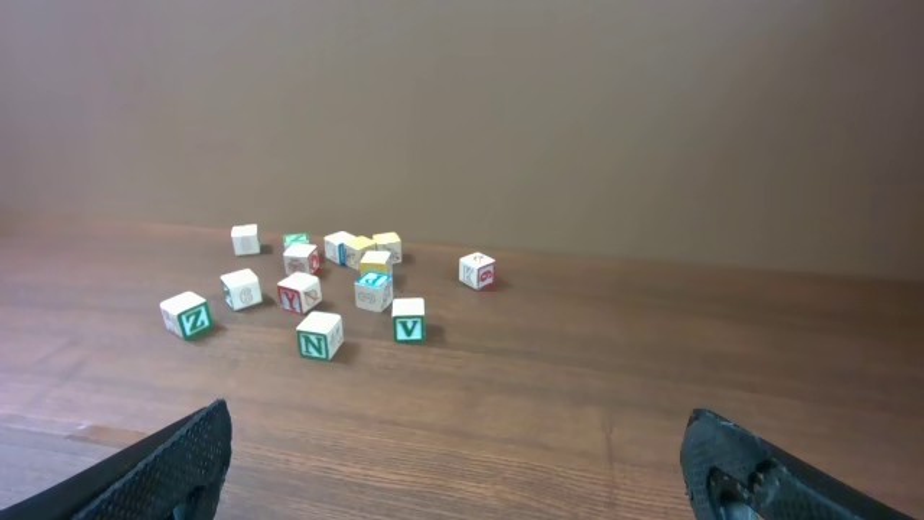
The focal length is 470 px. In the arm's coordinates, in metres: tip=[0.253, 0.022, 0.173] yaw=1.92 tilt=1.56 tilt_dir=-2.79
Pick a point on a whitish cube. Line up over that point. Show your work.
Whitish cube: at (373, 283)
Spot straight below the gripper: below the image
Error right in the image ≈ -0.087 m
Error up in the image ≈ 0.355 m
Image right, in the arm's axes = (cos(yaw), sin(yaw)) = (cos(1.92), sin(1.92)) = (-0.342, 0.940)
Image up, in the arm's axes = (-sin(yaw), cos(yaw)) = (-0.940, -0.342)
Move = error right · image right + error up · image up = -0.087 · (-0.342, 0.940) + 0.355 · (-0.940, -0.342) = (-0.304, -0.203) m
New position = tip + move = (0.253, 0.022) + (-0.304, -0.203) = (-0.051, -0.181) m
Distance to move = √((-0.304)² + (-0.203)²) = 0.366 m
Already lined up (within 0.02 m)? 0.366 ≥ 0.02, so no
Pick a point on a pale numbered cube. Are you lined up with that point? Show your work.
Pale numbered cube: at (299, 286)
Spot straight below the gripper: below the image
Error right in the image ≈ -0.160 m
Error up in the image ≈ 0.347 m
Image right, in the arm's axes = (cos(yaw), sin(yaw)) = (cos(1.92), sin(1.92)) = (-0.342, 0.940)
Image up, in the arm's axes = (-sin(yaw), cos(yaw)) = (-0.940, -0.342)
Move = error right · image right + error up · image up = -0.160 · (-0.342, 0.940) + 0.347 · (-0.940, -0.342) = (-0.271, -0.269) m
New position = tip + move = (0.253, 0.022) + (-0.271, -0.269) = (-0.018, -0.247) m
Distance to move = √((-0.271)² + (-0.269)²) = 0.382 m
Lined up (within 0.02 m)? 0.382 ≥ 0.02, so no
